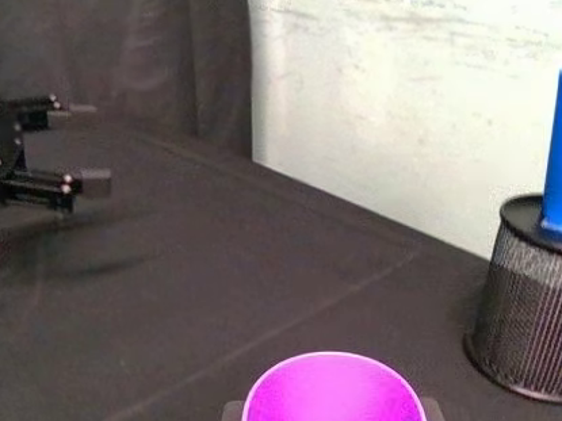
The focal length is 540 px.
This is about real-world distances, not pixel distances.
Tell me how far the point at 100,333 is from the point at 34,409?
71 millimetres

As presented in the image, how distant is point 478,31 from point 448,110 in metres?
0.110

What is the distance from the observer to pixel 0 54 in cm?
76.6

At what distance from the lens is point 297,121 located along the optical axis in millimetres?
1025

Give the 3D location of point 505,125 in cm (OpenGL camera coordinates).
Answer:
(29.4, 11.1, -69.9)

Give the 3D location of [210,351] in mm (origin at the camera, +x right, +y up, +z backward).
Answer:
(-45, -90, -335)

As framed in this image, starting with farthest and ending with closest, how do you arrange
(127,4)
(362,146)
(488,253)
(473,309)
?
(362,146) → (127,4) → (488,253) → (473,309)

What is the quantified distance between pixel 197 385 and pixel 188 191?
0.310 metres

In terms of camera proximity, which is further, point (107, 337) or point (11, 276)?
point (11, 276)

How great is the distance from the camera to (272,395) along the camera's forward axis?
0.513 ft

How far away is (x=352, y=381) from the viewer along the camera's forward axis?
15.9 cm

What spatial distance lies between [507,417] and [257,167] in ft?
1.439

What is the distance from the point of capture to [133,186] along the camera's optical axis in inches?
23.35

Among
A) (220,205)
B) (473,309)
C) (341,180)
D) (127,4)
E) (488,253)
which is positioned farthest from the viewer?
(341,180)

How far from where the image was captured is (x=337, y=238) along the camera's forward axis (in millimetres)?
490

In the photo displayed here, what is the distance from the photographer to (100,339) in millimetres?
344

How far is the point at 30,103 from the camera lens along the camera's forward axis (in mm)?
395

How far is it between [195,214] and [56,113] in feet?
0.562

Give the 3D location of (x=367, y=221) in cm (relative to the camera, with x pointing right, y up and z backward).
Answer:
(8.6, -1.1, -52.5)

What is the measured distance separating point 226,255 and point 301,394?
299 mm

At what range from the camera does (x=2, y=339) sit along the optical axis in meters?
0.339

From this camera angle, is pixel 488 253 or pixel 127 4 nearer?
pixel 488 253

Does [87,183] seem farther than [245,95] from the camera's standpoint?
No
